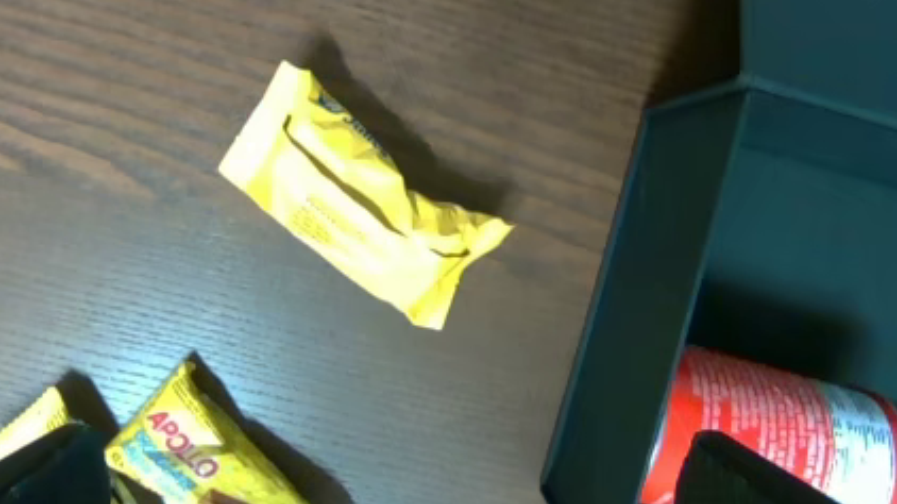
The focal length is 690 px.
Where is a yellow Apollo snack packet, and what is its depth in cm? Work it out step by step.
Pixel: (305, 162)
Opposite edges: (318, 251), (389, 158)
Span in the image = √((389 - 318)² + (251 - 158)²) = 117 px
True span ≈ 4.8 cm
Distance = focal length × true span / span in the image = 690 × 4.8 / 117 = 28.3 cm
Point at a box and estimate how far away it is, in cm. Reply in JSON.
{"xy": [834, 249], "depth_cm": 31.4}
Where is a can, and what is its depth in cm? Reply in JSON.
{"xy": [830, 430], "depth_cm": 24.9}
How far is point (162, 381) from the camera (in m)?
0.311
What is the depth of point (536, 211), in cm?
31.2
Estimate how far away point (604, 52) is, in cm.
31.0
